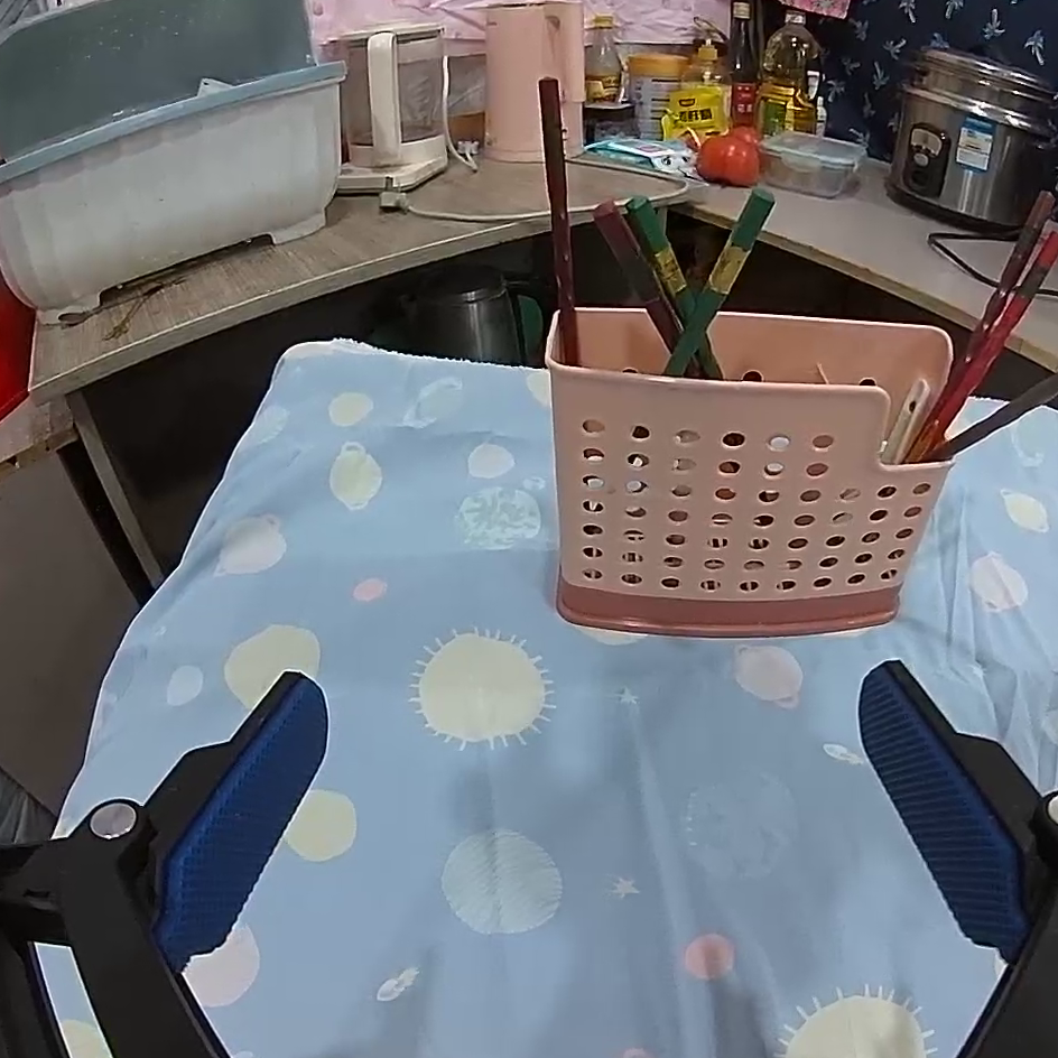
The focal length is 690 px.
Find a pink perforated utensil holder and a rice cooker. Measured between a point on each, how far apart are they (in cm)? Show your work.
Pink perforated utensil holder: at (727, 492), depth: about 29.4 cm
Rice cooker: at (968, 133), depth: about 77.1 cm
Gap in the image plane: about 67.4 cm
Depth gap = 77.1 - 29.4 = 47.7 cm
Total distance = sqrt(gap in the image plane^2 + depth gap^2) = sqrt(67.4^2 + 47.7^2) = 82.6 cm
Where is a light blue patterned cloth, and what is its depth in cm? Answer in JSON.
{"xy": [587, 868], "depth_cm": 24.5}
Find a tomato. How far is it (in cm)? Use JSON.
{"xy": [730, 156], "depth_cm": 91.7}
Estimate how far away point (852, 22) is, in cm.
108.5
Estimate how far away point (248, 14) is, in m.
0.60
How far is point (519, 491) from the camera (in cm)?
42.9
